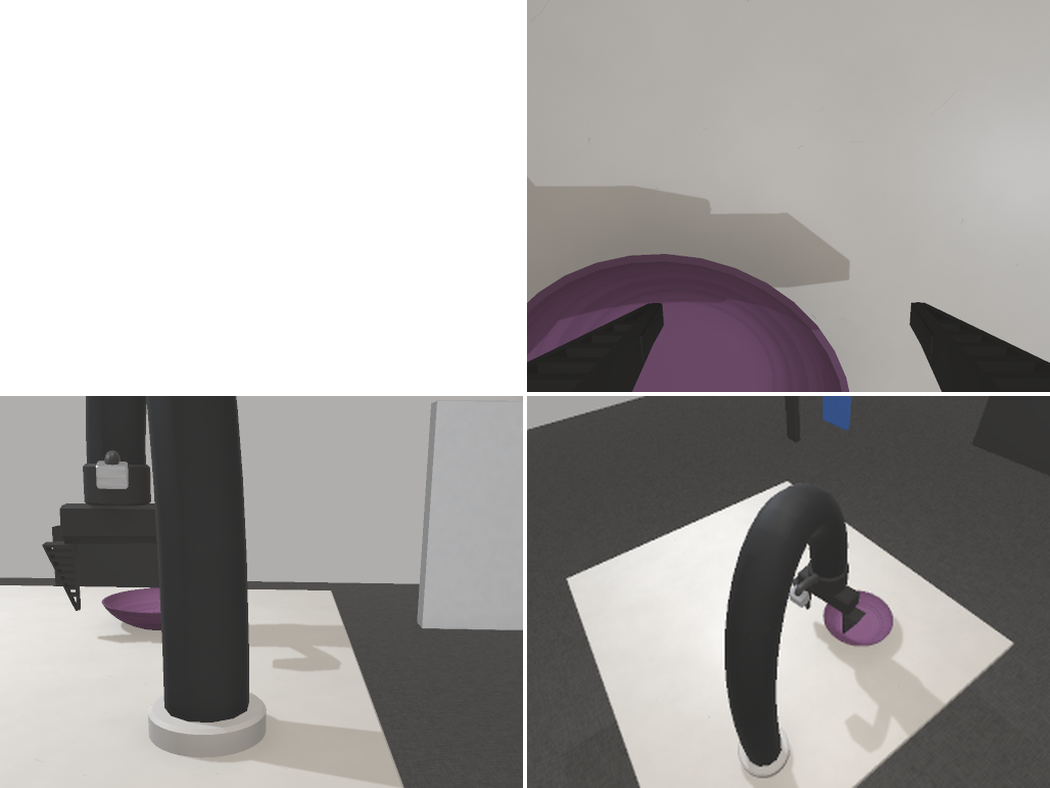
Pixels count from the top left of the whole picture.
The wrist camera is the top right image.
Tell me the distance between the spot at column 678, row 253 and the spot at column 735, row 104. Report lengths in mm.

72 mm

Can you tell how far the spot at column 735, row 104 is from the camera? Report lengths in mm.

171 mm

what depth is the spot at column 658, row 268 at
Report lengths in mm.

163 mm

In this picture, how far from the camera is the spot at column 678, row 253? Report lengths in mm.

186 mm

Range to the spot at column 843, row 330? Report lengths in mm.

195 mm

